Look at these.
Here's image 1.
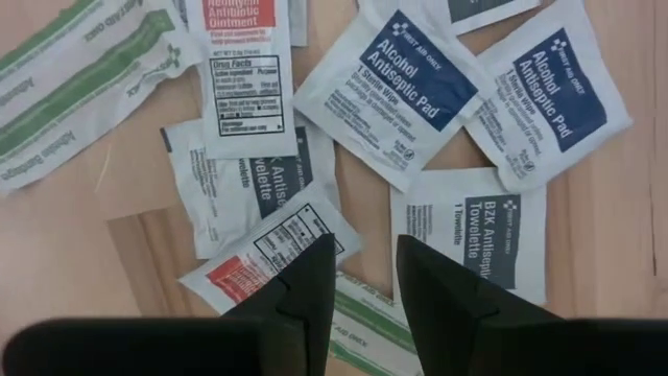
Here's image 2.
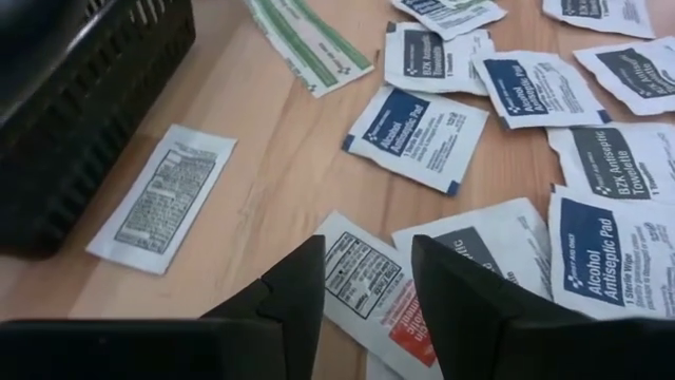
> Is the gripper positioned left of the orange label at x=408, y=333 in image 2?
Yes
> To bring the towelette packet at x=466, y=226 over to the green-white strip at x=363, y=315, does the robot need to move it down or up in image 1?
Down
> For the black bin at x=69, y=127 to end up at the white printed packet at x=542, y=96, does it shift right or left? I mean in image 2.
Right
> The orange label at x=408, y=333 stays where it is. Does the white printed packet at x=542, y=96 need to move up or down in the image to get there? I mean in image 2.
Down
